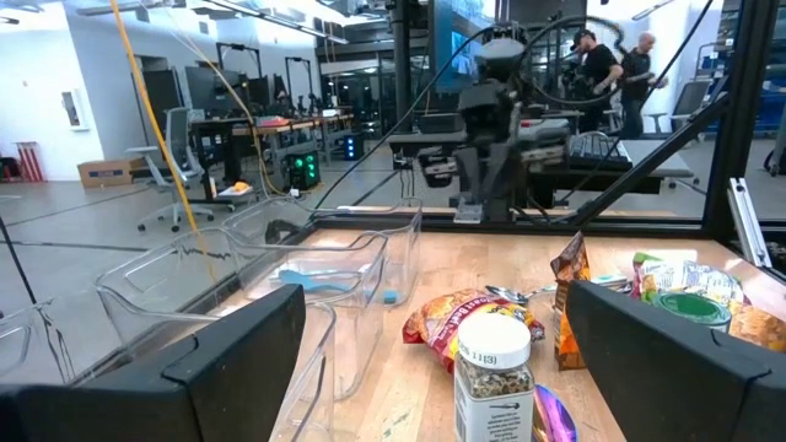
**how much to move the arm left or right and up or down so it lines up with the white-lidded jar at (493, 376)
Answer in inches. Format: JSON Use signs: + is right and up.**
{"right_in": 1.9, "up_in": -4.4}

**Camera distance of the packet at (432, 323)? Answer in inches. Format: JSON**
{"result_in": 16.0}

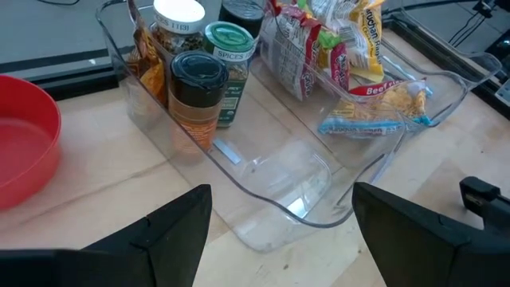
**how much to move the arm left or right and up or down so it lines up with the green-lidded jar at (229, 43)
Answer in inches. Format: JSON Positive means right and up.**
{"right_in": -1.4, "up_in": 2.5}

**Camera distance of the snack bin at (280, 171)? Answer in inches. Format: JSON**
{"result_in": 11.8}

